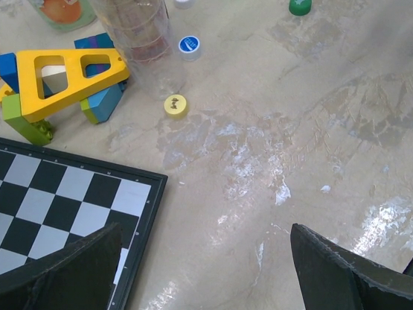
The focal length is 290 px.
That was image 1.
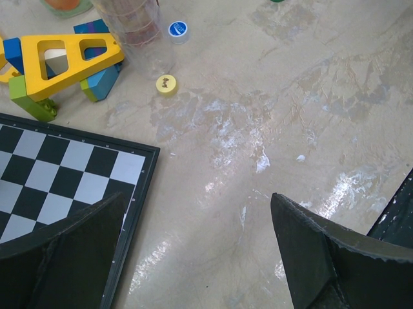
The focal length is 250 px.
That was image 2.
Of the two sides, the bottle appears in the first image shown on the left.
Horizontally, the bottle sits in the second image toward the left.
